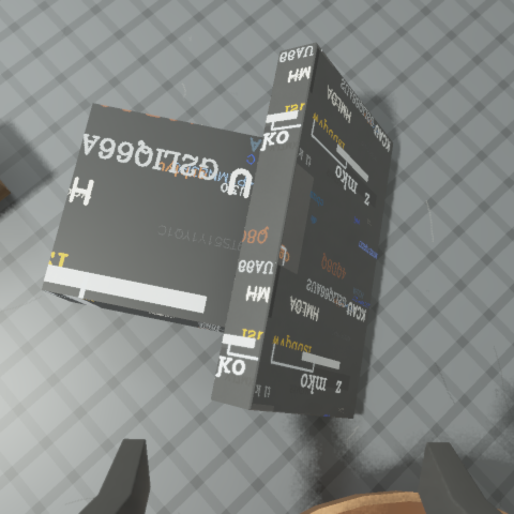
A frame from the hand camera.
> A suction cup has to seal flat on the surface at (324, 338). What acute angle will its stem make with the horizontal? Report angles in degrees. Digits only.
39
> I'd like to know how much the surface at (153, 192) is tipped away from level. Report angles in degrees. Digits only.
0
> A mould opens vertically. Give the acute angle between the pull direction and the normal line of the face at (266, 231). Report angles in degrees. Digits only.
39
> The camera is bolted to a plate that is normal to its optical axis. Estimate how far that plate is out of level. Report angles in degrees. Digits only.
12
